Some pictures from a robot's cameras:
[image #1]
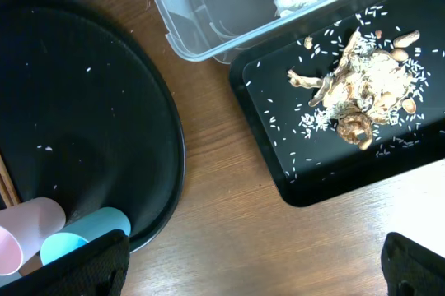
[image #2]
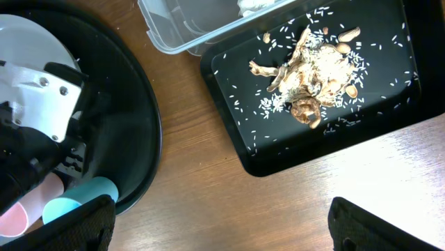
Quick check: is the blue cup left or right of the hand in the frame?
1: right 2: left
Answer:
2
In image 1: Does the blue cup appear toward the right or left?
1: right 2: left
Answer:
2
